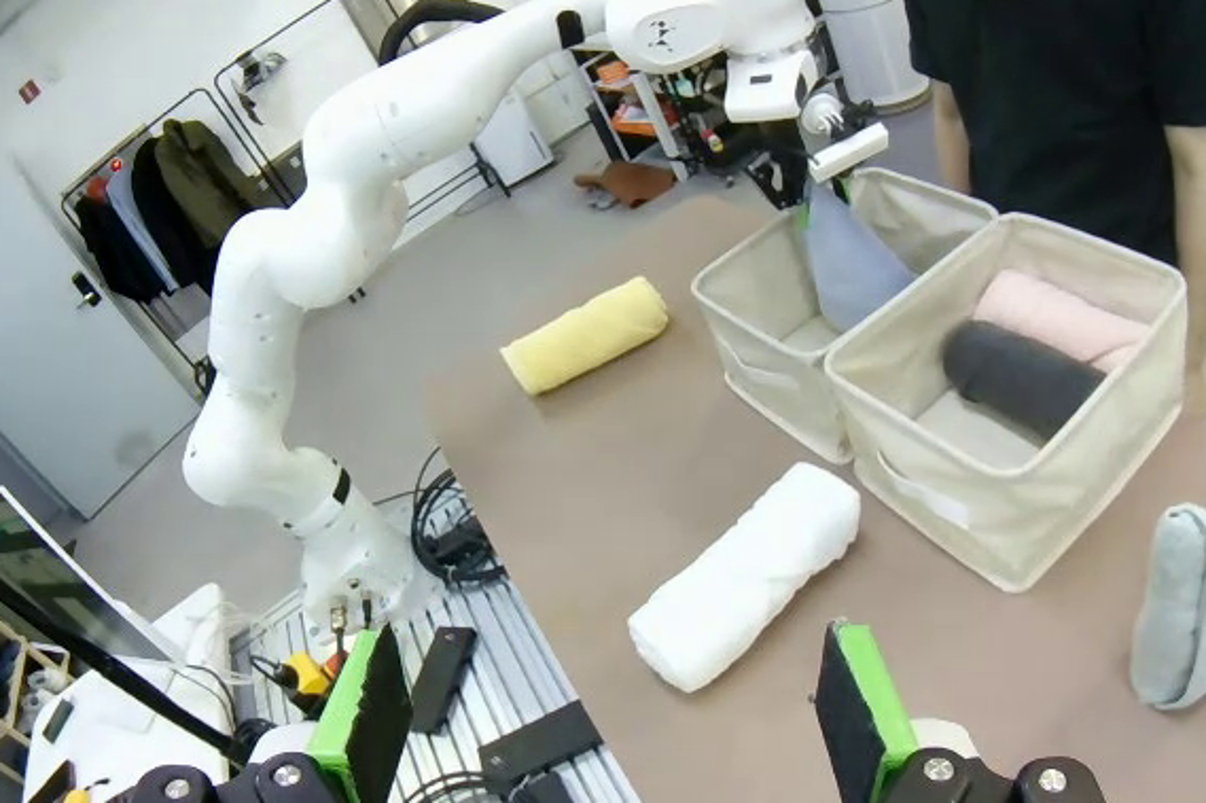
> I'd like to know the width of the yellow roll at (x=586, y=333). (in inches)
3 inches
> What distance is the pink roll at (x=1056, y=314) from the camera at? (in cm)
64 centimetres from the camera.
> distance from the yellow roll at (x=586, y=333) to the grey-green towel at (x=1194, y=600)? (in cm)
I get 75 centimetres.
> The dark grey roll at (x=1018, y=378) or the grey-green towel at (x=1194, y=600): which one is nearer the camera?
The grey-green towel.
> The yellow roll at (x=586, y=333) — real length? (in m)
About 0.21 metres, I think.
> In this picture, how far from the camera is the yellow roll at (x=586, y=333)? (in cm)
The yellow roll at (x=586, y=333) sits about 97 centimetres away.
